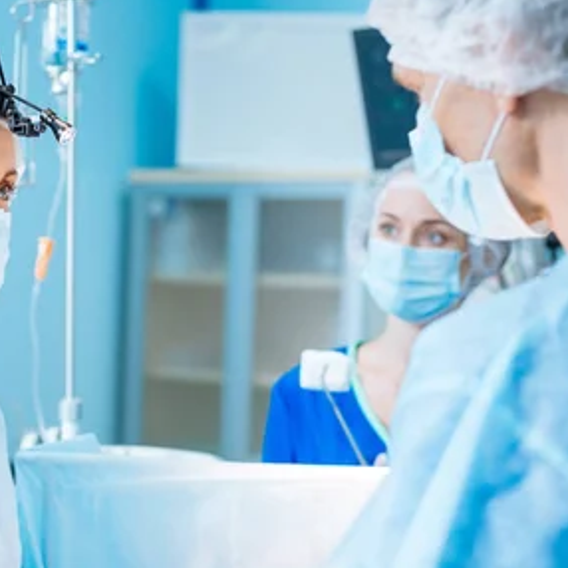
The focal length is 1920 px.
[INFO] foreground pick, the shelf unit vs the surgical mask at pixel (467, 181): the surgical mask
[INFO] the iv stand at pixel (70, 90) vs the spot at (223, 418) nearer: the iv stand at pixel (70, 90)
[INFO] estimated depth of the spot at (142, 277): 16.3 feet
